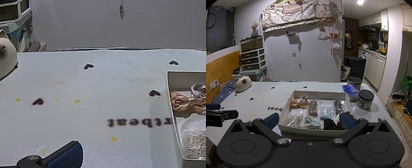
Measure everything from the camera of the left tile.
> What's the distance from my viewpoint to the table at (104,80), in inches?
24.9 inches.
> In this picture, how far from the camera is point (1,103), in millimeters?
Depth: 573 millimeters.
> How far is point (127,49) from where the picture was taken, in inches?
30.8 inches from the camera.
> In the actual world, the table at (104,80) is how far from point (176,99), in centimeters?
I get 21.8 centimeters.
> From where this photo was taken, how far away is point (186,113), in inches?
Somewhere near 19.3 inches.
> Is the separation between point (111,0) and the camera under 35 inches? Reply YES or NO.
NO
